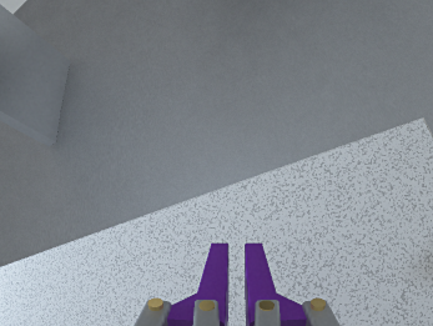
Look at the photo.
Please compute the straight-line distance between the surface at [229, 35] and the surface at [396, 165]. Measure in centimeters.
Just about 117.4 cm.
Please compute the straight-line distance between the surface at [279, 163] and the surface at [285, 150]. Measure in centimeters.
Just about 4.6 cm.
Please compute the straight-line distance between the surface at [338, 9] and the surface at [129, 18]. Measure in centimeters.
Just about 121.0 cm.
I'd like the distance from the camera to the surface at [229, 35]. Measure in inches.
I'd estimate 47.4 in.
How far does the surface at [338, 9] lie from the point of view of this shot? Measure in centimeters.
Depth: 102.2 cm.
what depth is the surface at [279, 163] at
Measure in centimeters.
Around 89.0 cm.
